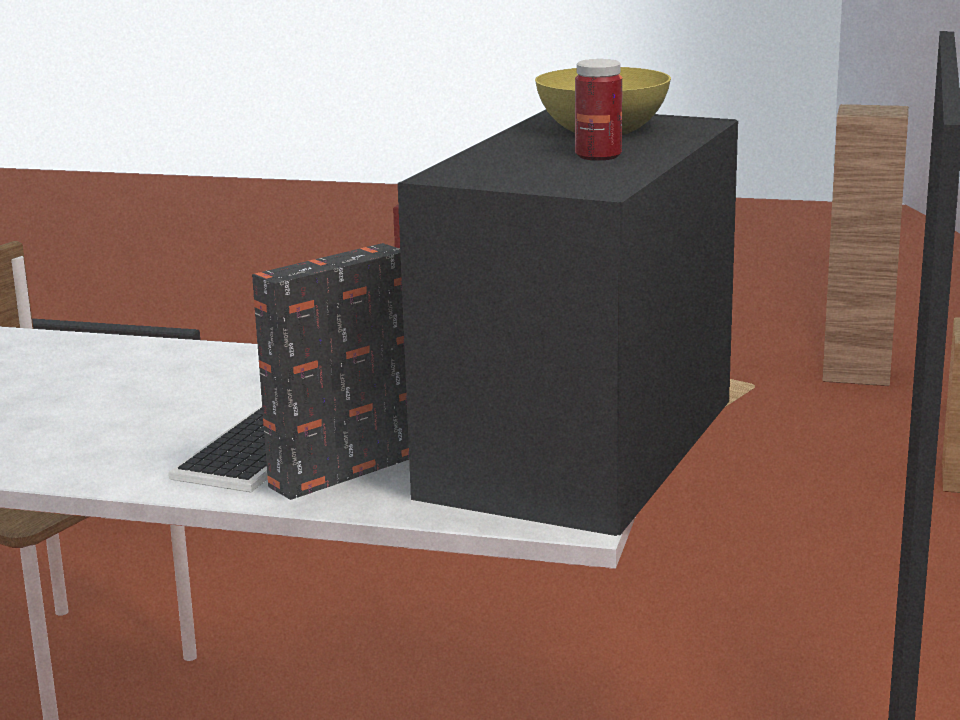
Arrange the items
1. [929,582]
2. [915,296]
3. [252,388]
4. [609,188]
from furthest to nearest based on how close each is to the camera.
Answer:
[915,296]
[929,582]
[252,388]
[609,188]

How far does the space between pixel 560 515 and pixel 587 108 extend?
1.704 feet

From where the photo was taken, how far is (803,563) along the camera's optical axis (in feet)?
12.08

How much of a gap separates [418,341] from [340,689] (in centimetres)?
138.5

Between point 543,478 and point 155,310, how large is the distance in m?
3.74

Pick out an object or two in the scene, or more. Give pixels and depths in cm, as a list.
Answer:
- box [332, 368]: 212.0 cm

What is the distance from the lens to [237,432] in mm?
2313

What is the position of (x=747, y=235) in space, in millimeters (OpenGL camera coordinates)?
(1047, 487, -6258)

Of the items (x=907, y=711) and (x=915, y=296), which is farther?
(x=915, y=296)

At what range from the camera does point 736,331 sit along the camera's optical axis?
520.1 cm

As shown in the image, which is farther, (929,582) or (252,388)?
(929,582)

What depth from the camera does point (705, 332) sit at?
225.5 cm

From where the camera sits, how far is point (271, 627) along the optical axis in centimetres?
346.4

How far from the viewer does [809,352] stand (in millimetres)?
4999

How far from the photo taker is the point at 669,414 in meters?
2.14

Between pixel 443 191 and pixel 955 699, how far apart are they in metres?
1.76

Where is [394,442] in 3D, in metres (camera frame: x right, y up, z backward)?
(-0.119, -0.115, -2.222)

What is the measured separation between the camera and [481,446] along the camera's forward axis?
2050 millimetres
